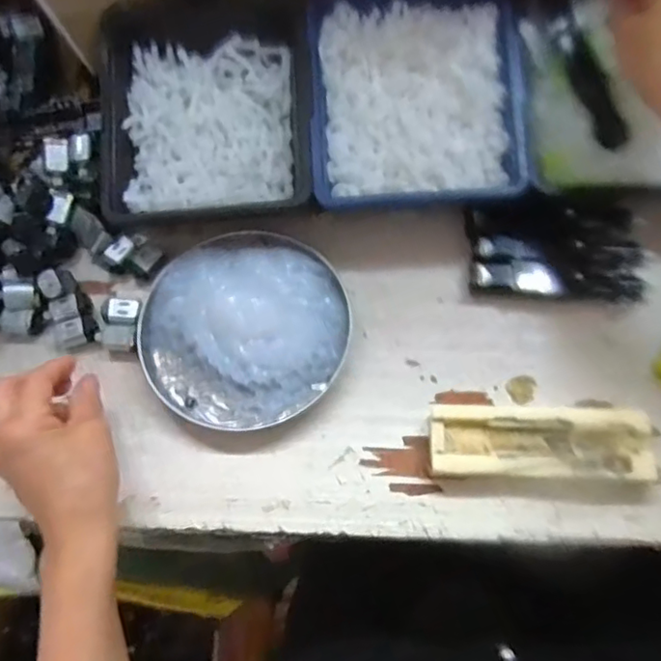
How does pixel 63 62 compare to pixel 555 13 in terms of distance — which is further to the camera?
pixel 63 62

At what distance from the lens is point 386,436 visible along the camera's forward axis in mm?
414

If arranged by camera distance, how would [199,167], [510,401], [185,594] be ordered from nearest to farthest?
1. [510,401]
2. [199,167]
3. [185,594]

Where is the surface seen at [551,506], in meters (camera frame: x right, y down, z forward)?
(0.145, 0.115, 0.394)

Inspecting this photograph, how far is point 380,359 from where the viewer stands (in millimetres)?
436

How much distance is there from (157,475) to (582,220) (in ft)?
1.137

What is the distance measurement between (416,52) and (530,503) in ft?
1.068

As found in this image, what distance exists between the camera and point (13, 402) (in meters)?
0.357

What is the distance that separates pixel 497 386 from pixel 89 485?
26.7 centimetres

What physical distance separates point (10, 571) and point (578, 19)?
0.540 meters

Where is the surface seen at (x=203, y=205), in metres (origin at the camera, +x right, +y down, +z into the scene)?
(-0.091, -0.089, 0.446)

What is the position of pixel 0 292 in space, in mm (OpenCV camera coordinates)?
(-235, -26, 445)

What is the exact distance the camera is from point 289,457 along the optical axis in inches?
16.27

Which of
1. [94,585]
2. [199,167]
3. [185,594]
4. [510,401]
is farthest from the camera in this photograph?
[185,594]

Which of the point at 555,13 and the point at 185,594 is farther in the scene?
the point at 185,594

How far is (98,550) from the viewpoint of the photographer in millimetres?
340

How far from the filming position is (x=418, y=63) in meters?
0.449

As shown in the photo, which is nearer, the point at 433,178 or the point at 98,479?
the point at 98,479

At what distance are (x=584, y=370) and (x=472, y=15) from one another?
26.5 cm

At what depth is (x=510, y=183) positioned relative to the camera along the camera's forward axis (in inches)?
16.40

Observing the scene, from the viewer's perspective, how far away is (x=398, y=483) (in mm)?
402

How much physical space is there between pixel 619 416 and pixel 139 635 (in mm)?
641

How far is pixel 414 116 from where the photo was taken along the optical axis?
1.459 feet
